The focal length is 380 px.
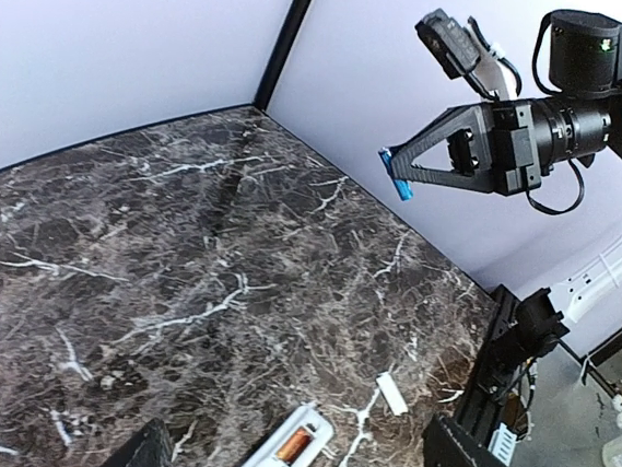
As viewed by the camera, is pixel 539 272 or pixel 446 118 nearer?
pixel 446 118

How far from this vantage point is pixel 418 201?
82.2 cm

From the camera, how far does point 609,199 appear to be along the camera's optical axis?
1.871ft

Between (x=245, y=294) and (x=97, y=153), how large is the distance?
1.136ft

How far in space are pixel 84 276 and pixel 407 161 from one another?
0.38 metres

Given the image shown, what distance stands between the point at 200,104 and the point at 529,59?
0.68 meters

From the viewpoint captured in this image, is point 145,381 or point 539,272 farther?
point 539,272

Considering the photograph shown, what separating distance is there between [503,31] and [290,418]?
72.2 centimetres

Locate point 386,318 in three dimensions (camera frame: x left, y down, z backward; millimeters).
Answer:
(-113, 126, -541)

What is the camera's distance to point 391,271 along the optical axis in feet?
2.05

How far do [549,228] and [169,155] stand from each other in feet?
2.44

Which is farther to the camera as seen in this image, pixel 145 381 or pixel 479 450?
pixel 145 381

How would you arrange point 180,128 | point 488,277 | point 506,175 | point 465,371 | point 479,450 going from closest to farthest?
point 479,450
point 506,175
point 465,371
point 180,128
point 488,277

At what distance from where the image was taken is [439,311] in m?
0.60

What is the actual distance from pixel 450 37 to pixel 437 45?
0.02 metres

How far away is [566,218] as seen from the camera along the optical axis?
63.5 centimetres

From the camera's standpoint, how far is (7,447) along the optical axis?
0.22 metres

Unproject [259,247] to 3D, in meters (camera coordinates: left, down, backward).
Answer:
(0.075, 0.021, -0.542)

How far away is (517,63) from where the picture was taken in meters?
0.58

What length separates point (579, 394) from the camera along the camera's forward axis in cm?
59.9

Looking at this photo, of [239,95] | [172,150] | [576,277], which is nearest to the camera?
[576,277]

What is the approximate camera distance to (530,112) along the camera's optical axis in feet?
0.72

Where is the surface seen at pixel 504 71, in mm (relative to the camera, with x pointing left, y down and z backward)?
(-144, -119, -235)
